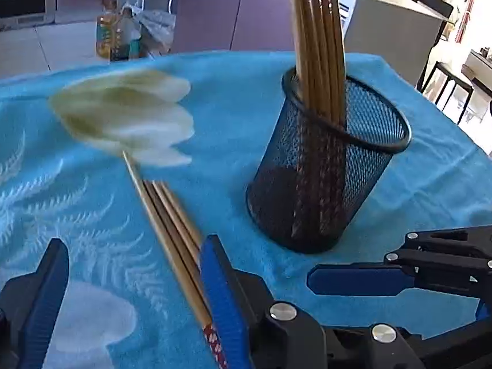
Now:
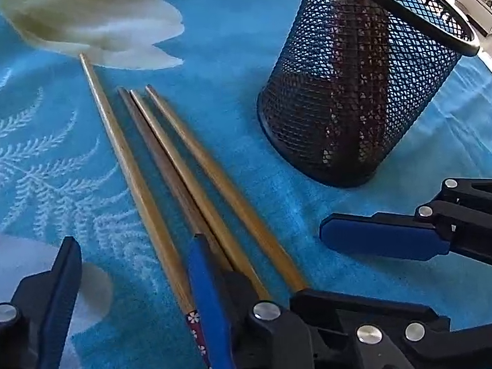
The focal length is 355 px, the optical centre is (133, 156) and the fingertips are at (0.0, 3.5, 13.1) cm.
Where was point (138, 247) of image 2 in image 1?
[155, 290]
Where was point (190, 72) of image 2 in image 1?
[196, 168]
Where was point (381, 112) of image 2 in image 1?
[333, 198]
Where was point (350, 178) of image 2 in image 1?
[314, 246]
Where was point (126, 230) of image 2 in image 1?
[147, 278]
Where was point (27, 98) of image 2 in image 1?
[77, 183]
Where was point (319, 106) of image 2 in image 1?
[291, 194]
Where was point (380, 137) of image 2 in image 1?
[338, 215]
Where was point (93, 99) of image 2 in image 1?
[130, 184]
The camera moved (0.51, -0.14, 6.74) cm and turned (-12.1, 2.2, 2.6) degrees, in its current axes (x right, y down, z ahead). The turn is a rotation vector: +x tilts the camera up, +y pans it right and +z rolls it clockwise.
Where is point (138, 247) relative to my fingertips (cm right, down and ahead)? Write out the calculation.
In image 1: (155, 290)
Lens distortion: too large to triangulate
Depth by eye ≈ 13.1 cm
Right of the camera = (x - centre x) · depth / focal length = (138 - 133) · 13.1 / 355 = 0.2 cm
Down from the camera = (y - centre y) · depth / focal length = (247 - 156) · 13.1 / 355 = 3.4 cm
From the fingertips = (right, down, depth) - fingertips = (0.2, 3.4, 13.1) - (0.0, 3.5, 13.1) = (0.2, -0.1, 0.0) cm
Would closing now pinch that exact spot? yes
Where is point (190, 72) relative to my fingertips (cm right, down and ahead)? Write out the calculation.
In image 1: (196, 168)
Lens distortion: too large to triangulate
Depth by eye ≈ 19.4 cm
Right of the camera = (x - centre x) · depth / focal length = (190 - 133) · 19.4 / 355 = 3.1 cm
Down from the camera = (y - centre y) · depth / focal length = (72 - 156) · 19.4 / 355 = -4.6 cm
From the fingertips = (right, down, depth) - fingertips = (3.1, -4.6, 19.4) - (0.0, 3.5, 13.1) = (3.1, -8.1, 6.3) cm
Would closing now pinch that exact spot? no
